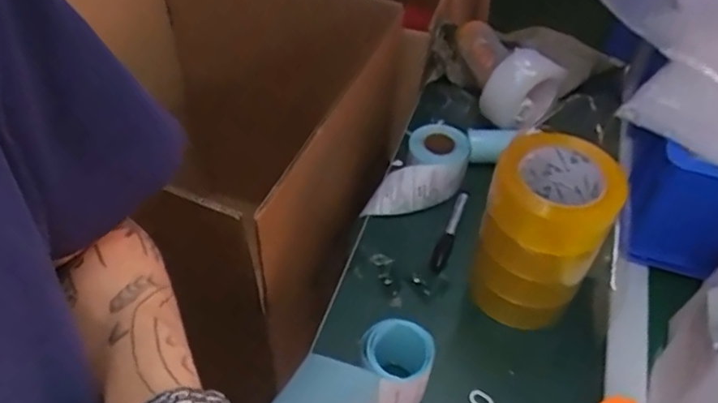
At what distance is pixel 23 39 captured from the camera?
0.849 ft

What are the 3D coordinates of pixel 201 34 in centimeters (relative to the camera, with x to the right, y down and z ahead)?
(-26.5, -28.2, 100.7)

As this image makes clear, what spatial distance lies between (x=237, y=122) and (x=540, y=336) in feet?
2.084

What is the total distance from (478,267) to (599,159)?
0.165m

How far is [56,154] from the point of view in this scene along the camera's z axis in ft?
0.960

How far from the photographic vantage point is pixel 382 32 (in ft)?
2.565

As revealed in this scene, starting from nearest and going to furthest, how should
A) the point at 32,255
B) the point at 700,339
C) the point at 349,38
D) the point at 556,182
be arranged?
the point at 32,255
the point at 700,339
the point at 556,182
the point at 349,38

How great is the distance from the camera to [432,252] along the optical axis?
2.344ft

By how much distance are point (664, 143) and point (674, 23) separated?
236mm

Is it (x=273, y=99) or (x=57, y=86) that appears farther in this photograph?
(x=273, y=99)

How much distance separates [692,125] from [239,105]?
68.8 cm

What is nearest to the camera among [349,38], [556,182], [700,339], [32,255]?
[32,255]

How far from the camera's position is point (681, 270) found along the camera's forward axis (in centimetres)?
69.7

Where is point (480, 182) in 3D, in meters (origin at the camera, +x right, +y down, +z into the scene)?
(0.158, -0.024, 0.776)

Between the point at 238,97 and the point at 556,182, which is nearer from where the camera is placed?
the point at 556,182

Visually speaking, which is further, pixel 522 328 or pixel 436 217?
pixel 436 217

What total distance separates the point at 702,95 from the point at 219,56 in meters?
0.721

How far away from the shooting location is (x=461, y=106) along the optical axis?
34.99 inches

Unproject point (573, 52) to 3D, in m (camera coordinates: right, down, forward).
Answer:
(0.347, -0.242, 0.969)

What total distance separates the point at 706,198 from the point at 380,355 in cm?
37.3

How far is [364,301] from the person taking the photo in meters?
0.687

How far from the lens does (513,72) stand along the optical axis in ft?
2.621

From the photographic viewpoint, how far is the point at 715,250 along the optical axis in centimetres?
65.8
